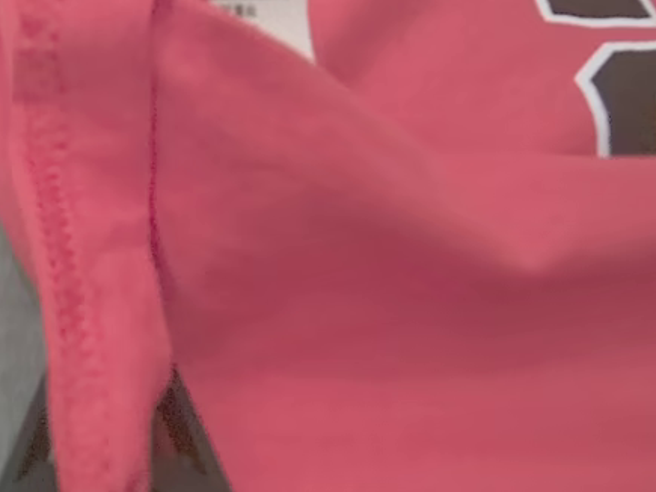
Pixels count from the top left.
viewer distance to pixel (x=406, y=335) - 11.9 cm
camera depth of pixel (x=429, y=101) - 14.6 cm
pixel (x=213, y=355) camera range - 10.6 cm
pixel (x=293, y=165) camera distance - 10.3 cm
